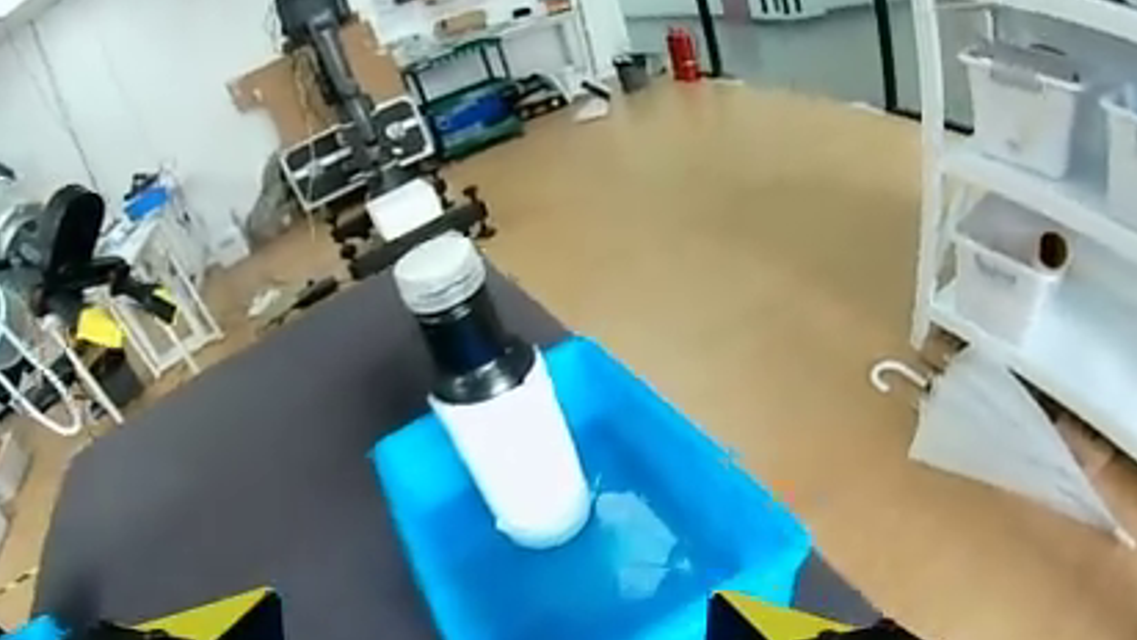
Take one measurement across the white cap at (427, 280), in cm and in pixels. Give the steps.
Physical span ≈ 4.2 cm
Edge pixels: (400, 294), (479, 255)
Span in the image = sqrt((479 - 400)^2 + (294 - 255)^2) = 88 px
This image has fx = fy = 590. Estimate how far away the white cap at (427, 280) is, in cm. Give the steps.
Distance = focal length * physical span / span in the image = 590 * 4.2 / 88 = 28.2 cm
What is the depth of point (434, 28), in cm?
371.9
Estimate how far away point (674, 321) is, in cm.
175.8
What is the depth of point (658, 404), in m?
0.34
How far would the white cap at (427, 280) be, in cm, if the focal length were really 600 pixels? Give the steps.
Distance = focal length * physical span / span in the image = 600 * 4.2 / 88 = 28.6 cm
